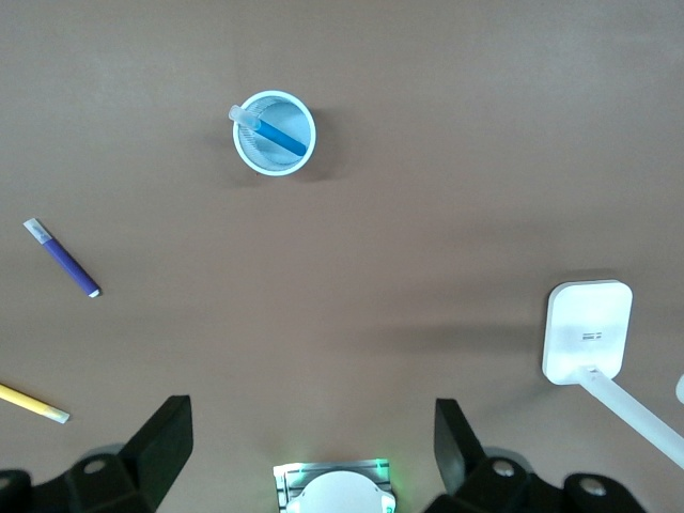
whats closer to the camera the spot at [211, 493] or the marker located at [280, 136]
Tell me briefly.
The marker located at [280, 136] is nearer the lens.
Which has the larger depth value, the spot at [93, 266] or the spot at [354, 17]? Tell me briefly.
The spot at [93, 266] is deeper.
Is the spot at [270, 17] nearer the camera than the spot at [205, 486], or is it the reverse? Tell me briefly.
That's the spot at [270, 17].
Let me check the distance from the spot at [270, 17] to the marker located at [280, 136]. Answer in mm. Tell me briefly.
Roughly 152 mm.
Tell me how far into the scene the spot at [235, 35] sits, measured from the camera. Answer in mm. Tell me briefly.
Its depth is about 507 mm.
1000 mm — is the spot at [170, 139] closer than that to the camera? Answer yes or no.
yes
